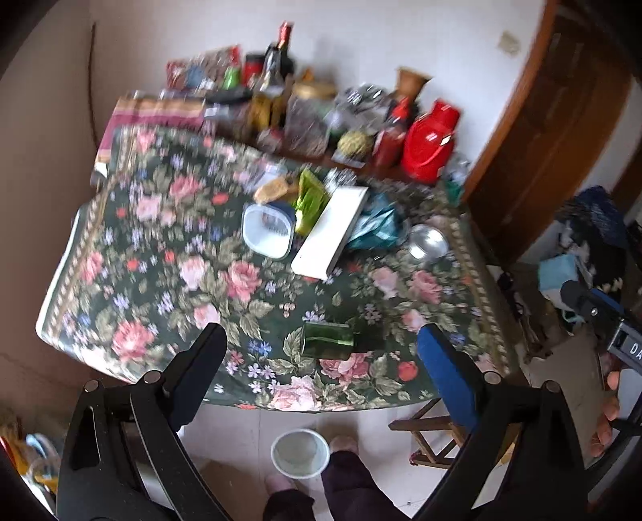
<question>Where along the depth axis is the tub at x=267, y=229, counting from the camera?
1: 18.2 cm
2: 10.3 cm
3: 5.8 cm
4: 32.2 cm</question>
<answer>4</answer>
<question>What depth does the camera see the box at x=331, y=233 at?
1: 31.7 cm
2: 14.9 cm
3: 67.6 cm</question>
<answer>1</answer>
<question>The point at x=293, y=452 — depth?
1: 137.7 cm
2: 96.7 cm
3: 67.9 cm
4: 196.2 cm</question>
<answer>3</answer>
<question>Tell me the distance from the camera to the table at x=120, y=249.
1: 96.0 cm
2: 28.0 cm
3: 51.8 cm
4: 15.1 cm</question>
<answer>2</answer>
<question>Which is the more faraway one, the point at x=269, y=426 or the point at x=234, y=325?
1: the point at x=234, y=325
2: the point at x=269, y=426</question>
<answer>2</answer>
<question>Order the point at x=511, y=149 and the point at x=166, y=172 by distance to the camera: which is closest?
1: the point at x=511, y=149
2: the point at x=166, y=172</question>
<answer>2</answer>
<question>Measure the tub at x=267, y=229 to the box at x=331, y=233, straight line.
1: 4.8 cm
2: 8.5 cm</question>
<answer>2</answer>
